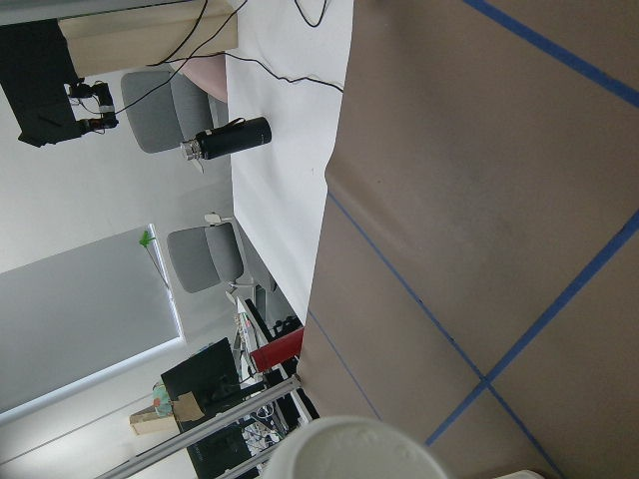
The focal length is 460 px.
- the spot at x=318, y=163 depth from viewpoint (inches): 41
- point-to-point distance the spot at x=201, y=263–the spot at x=400, y=369 (inches): 97
- the spot at x=471, y=137 ↔ the spot at x=335, y=68 distance (inches): 17
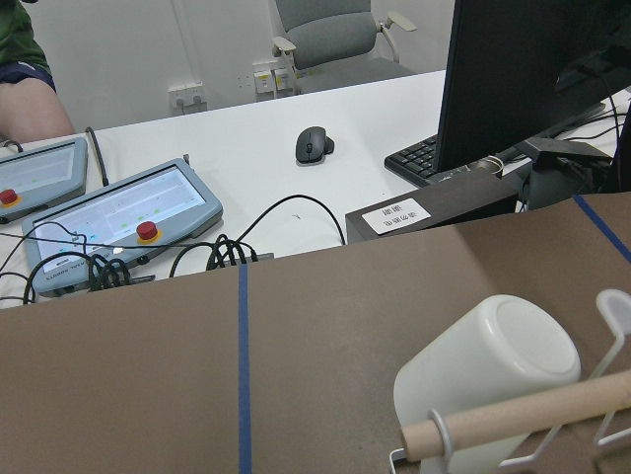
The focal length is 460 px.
- the spot at x=153, y=413 depth from viewpoint (inches): 15
- point-to-point distance the spot at x=83, y=281–the spot at x=100, y=339 (inches): 9
- the spot at x=397, y=455 ↔ the spot at x=185, y=79 distance (inches): 88
